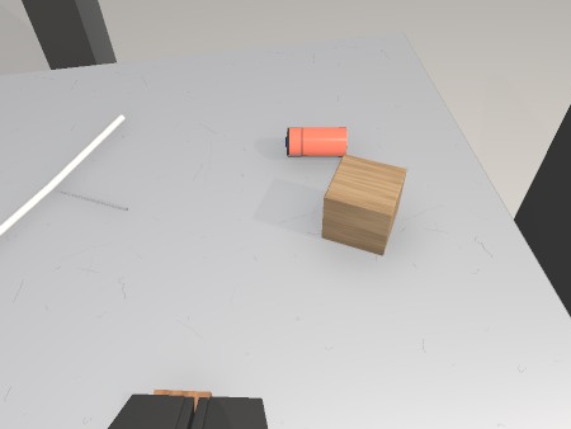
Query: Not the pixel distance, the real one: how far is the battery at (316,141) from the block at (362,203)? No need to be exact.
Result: 0.10 m
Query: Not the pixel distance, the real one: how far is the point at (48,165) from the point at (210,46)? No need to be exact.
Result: 1.96 m
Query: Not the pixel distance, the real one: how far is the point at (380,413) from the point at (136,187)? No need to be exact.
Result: 0.26 m
